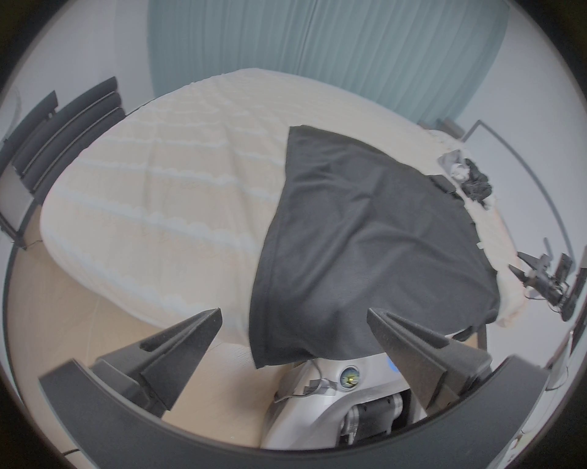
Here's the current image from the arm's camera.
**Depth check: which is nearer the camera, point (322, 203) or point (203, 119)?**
Point (322, 203)

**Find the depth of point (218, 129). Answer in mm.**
257 millimetres

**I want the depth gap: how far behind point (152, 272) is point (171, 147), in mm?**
88 millimetres

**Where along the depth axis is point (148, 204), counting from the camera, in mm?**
152 millimetres

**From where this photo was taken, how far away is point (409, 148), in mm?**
487 millimetres

